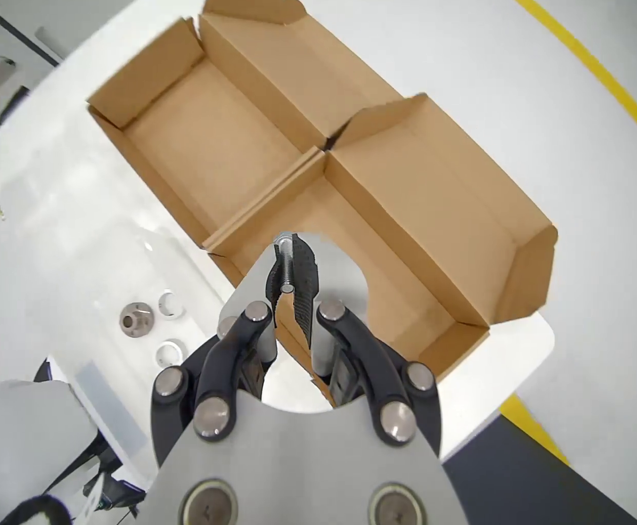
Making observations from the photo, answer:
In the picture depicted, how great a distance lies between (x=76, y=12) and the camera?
0.492 meters

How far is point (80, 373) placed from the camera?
0.385m

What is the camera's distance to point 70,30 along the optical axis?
51.1cm

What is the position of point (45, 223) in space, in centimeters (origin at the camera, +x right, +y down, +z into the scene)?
(-49.8, -7.0, 40.1)

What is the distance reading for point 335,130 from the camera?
33.5cm

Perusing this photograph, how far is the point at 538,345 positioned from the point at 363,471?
1.540 ft

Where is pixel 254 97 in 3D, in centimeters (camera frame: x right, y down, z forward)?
(-11.0, -27.6, 39.0)

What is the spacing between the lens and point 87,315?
0.388 metres

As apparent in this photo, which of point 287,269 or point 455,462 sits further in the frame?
point 455,462

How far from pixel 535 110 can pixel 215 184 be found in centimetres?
80.4

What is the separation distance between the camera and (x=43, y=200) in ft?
1.320

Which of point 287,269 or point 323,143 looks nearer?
point 287,269

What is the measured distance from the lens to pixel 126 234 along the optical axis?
1.281ft

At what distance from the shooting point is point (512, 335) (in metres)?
0.376

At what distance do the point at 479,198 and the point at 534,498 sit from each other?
0.922 metres

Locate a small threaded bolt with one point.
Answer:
(285, 268)

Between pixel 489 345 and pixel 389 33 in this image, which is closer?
pixel 489 345

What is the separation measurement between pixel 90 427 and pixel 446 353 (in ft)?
2.020
